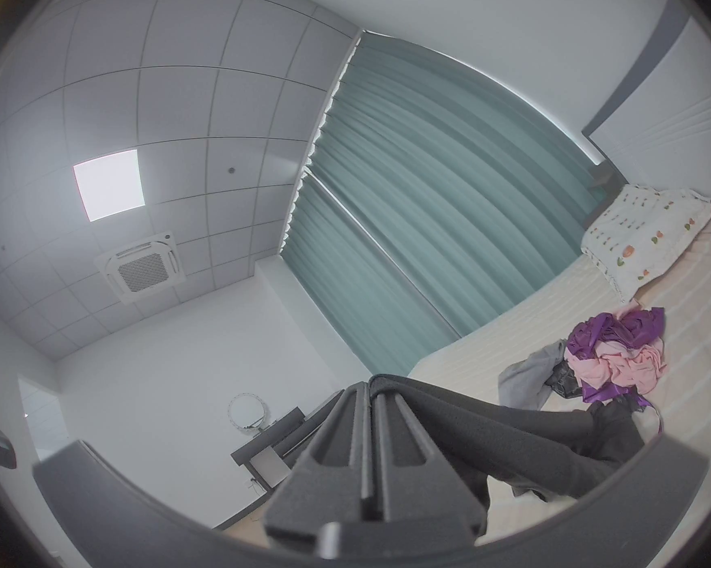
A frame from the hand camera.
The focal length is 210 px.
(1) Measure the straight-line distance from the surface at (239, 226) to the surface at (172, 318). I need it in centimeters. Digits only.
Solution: 174.3
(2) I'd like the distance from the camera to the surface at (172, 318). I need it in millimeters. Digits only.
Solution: 2516
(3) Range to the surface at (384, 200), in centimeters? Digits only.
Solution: 184.8
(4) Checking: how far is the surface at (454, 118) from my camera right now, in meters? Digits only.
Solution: 1.183
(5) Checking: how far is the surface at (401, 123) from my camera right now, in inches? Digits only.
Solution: 56.9
